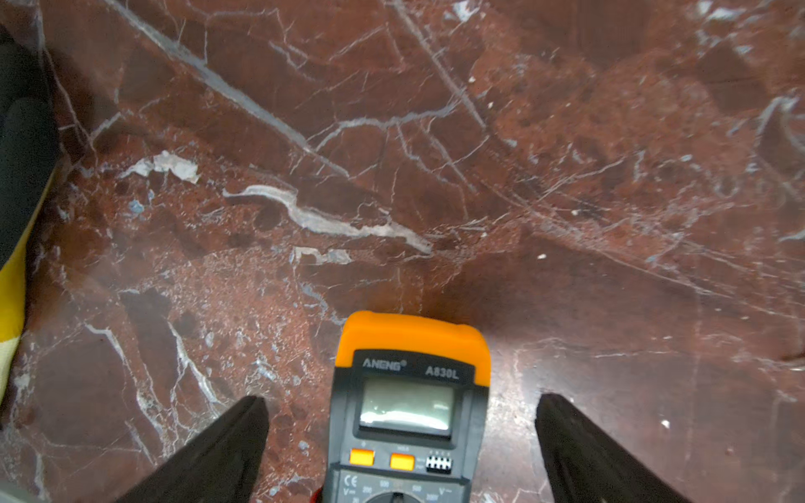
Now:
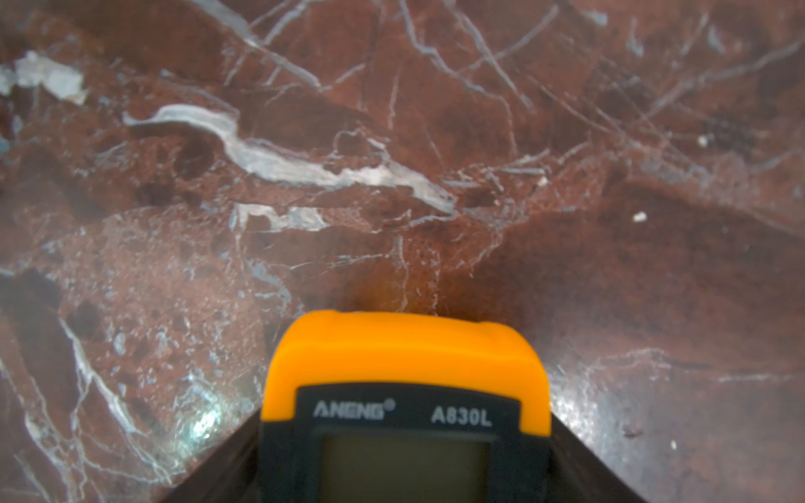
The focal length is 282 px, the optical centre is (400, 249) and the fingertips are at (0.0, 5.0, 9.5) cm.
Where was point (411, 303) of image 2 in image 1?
[405, 310]
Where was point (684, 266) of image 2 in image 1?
[569, 286]
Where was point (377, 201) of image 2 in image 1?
[384, 246]
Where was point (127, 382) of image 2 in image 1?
[212, 366]
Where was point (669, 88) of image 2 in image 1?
[554, 182]
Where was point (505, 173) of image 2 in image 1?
[461, 229]
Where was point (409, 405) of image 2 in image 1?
[414, 364]
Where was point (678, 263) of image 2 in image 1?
[566, 284]
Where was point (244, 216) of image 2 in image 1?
[299, 254]
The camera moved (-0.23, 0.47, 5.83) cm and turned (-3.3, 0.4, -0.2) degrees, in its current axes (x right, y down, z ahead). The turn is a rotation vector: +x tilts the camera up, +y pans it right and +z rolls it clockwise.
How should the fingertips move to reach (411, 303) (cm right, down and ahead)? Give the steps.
Same point in image 1: (405, 310)
Lens distortion: small, but non-square pixels can throw off triangulation
Estimated depth ≈ 9.8 cm
Right of the camera = (x − centre x) × depth ÷ focal length = (411 − 400) × 9.8 ÷ 282 = 0.4 cm
Down from the camera = (y − centre y) × depth ÷ focal length = (303 − 249) × 9.8 ÷ 282 = 1.9 cm
Offset = (right, down, depth) − fingertips = (0.4, 1.9, 9.8) − (0.0, 5.0, 9.5) = (0.4, -3.1, 0.3) cm
If I closed now, would that point be between the fingertips? no
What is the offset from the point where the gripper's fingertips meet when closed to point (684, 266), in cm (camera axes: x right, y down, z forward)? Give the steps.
Same point in image 1: (569, 286)
Lens distortion: small
Corrected for the turn = (569, 286) rotated by (3.3, -0.4, 0.2) degrees = (565, 270)
Parallax in x = 565 − 684 = -119 px
Pixels from centre = 565 − 400 = 165 px
Depth = (focal length × move right − pixels from centre × move ahead) ÷ parallax = (282 × (-0.23) − 165 × 5.83) ÷ (-119) = (-64.86 − 961.95) ÷ (-119) = -1026.81 ÷ (-119) = 8.6 cm
Right of the camera = (x − centre x) × depth ÷ focal length = (684 − 400) × 8.6 ÷ 282 = 8.7 cm
Down from the camera = (y − centre y) × depth ÷ focal length = (266 − 249) × 8.6 ÷ 282 = 0.5 cm
Offset = (right, down, depth) − fingertips = (8.7, 0.5, 8.6) − (0.0, 5.0, 9.5) = (8.7, -4.5, -0.9) cm
If I closed now, would that point be between the fingertips? no
